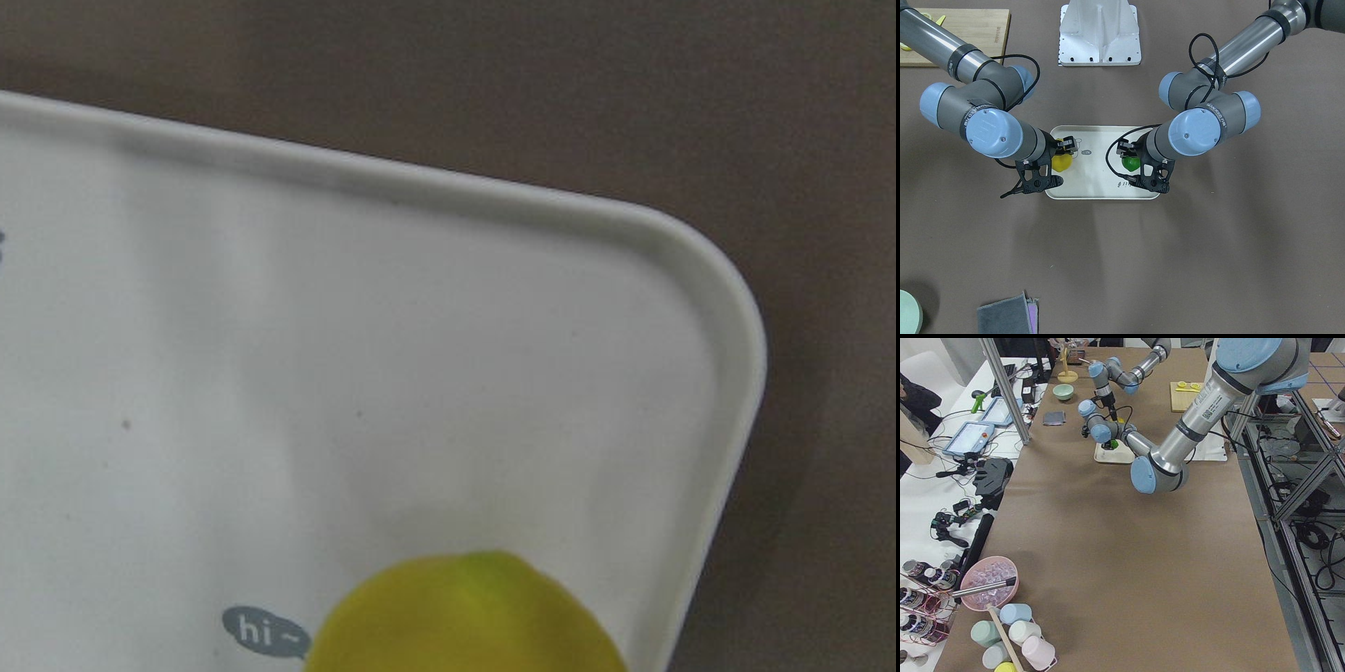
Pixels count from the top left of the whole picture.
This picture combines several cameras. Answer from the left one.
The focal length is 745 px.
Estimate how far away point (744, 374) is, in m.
0.153
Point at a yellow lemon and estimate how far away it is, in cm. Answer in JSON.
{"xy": [464, 654], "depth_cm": 12.3}
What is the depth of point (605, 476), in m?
0.174
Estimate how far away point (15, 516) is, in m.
0.233
